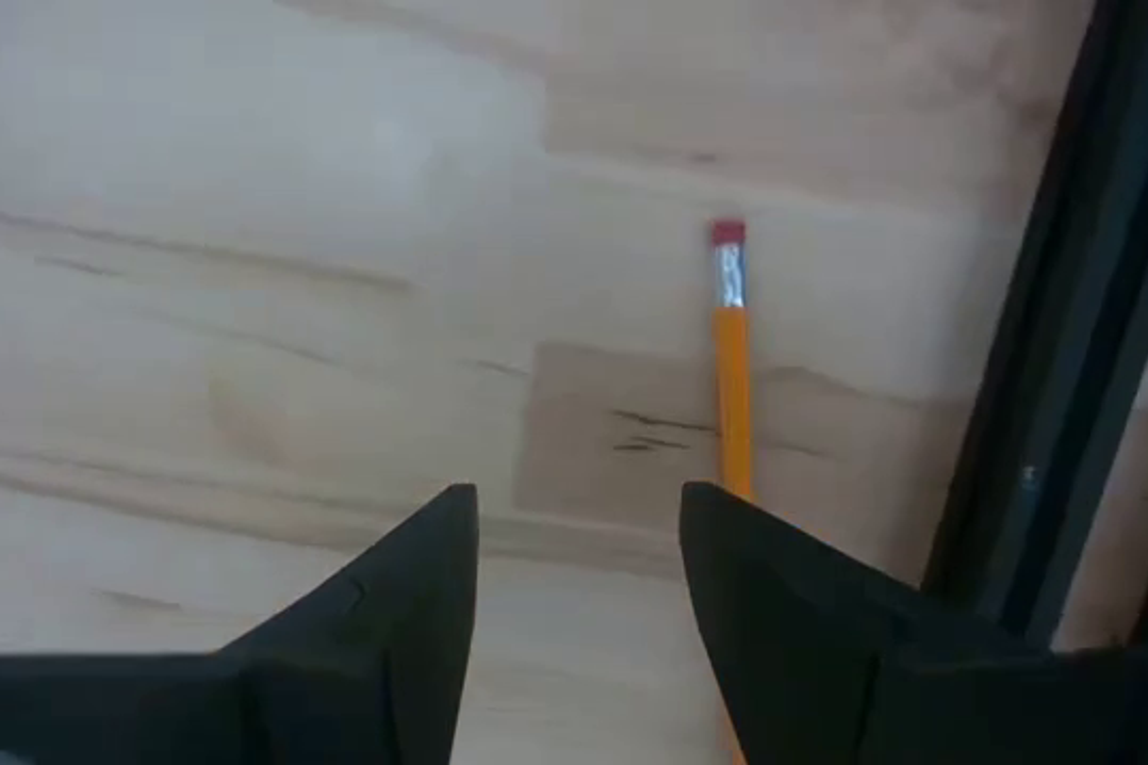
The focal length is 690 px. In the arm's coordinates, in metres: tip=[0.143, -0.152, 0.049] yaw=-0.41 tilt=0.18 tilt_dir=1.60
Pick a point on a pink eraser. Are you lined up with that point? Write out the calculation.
Pink eraser: pixel (727, 231)
Where the gripper would land: (577, 414)
Gap right in the picture ≈ 0.033 m
Gap up in the picture ≈ 0.044 m
Picture right, in the arm's axes = (cos(yaw), sin(yaw)) = (cos(-0.41), sin(-0.41)) = (0.917, -0.399)
Picture up, in the arm's axes = (-sin(yaw), cos(yaw)) = (0.399, 0.917)
Move = gap right × picture right + gap up × picture up = 0.033 × (0.917, -0.399) + 0.044 × (0.399, 0.917) = (0.048, 0.027) m
New position = tip + move = (0.143, -0.152) + (0.048, 0.027) = (0.191, -0.125) m
Length of the move = √(0.048² + 0.027²) = 0.055 m
Lined up (within 0.02 m)? 0.055 ≥ 0.02, so no
